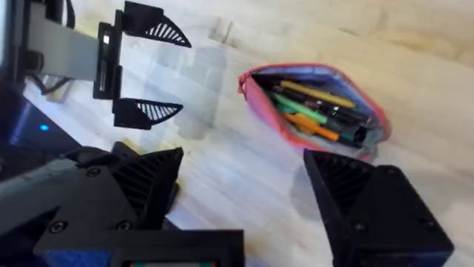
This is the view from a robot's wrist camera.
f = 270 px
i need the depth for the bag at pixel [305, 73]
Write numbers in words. thirty-seven centimetres
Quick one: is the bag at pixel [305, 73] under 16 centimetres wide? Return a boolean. true
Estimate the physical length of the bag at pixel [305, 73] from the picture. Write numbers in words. eighteen centimetres
